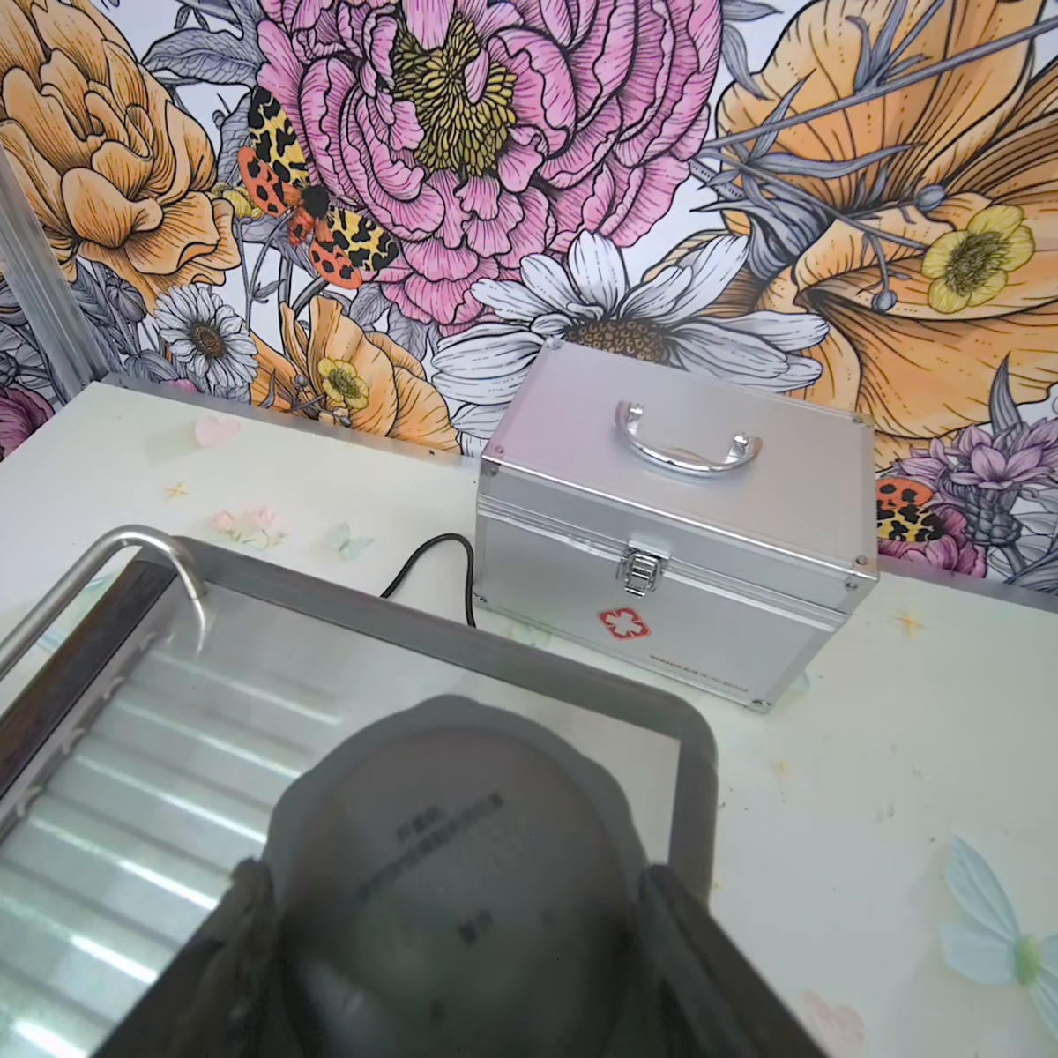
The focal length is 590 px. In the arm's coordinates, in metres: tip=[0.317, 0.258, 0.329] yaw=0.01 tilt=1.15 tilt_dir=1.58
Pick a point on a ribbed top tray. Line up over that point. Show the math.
Ribbed top tray: at (138, 796)
Spot straight below the gripper: (459, 1028)
Gap right in the image: about -0.089 m
Gap up in the image: about 0.034 m
Image right, in the arm's axes = (cos(yaw), sin(yaw)) = (cos(0.01), sin(0.01)) = (1.000, 0.010)
Image up, in the arm's axes = (-sin(yaw), cos(yaw)) = (-0.010, 1.000)
Move = gap right * image right + gap up * image up = -0.089 * (1.000, 0.010) + 0.034 * (-0.010, 1.000) = (-0.089, 0.033) m
Target = tip + move = (0.317, 0.258) + (-0.089, 0.033) = (0.228, 0.291) m
Distance to move = sqrt((-0.089)^2 + 0.033^2) = 0.095 m
Lined up before moving (within 0.02 m)? 0.095 >= 0.02, so no
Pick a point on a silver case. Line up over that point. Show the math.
Silver case: at (680, 530)
Spot straight below the gripper: (459, 1028)
Gap right in the image: about 0.144 m
Gap up in the image: about 0.238 m
Image right, in the arm's axes = (cos(yaw), sin(yaw)) = (cos(0.01), sin(0.01)) = (1.000, 0.010)
Image up, in the arm's axes = (-sin(yaw), cos(yaw)) = (-0.010, 1.000)
Move = gap right * image right + gap up * image up = 0.144 * (1.000, 0.010) + 0.238 * (-0.010, 1.000) = (0.142, 0.239) m
Target = tip + move = (0.317, 0.258) + (0.142, 0.239) = (0.459, 0.497) m
Distance to move = sqrt(0.142^2 + 0.239^2) = 0.278 m
Lined up before moving (within 0.02 m)? 0.278 >= 0.02, so no
